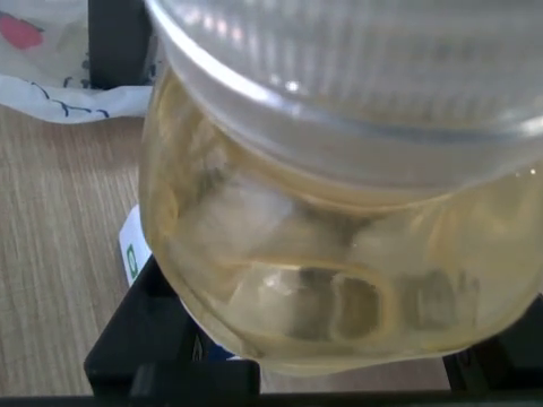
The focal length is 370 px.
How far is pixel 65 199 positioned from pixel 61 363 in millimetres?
90

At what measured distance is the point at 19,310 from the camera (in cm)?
18.8

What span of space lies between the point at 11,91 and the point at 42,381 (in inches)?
6.20

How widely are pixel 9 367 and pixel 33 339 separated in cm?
1.4

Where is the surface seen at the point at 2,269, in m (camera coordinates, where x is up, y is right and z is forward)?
(-0.034, -0.137, 0.191)

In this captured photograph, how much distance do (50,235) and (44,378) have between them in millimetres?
73

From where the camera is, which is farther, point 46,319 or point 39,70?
point 39,70

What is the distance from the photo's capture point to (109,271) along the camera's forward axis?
21.3 centimetres

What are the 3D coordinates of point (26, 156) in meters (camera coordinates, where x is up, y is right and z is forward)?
(0.028, -0.143, 0.219)

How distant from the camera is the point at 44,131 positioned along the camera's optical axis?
0.753 feet

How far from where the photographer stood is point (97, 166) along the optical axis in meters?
0.235

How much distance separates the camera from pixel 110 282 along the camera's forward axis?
21.1 cm

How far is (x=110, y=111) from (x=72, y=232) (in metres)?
0.081

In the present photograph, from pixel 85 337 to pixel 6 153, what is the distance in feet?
0.378

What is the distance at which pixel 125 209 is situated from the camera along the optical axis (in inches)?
9.09

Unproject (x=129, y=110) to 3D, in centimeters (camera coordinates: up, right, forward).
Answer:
(6.3, -9.4, 24.8)

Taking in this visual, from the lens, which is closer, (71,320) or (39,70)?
(71,320)

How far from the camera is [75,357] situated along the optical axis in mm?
189

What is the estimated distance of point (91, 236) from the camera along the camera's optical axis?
216mm

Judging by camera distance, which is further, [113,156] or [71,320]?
[113,156]

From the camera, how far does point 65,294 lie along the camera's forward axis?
19.9cm
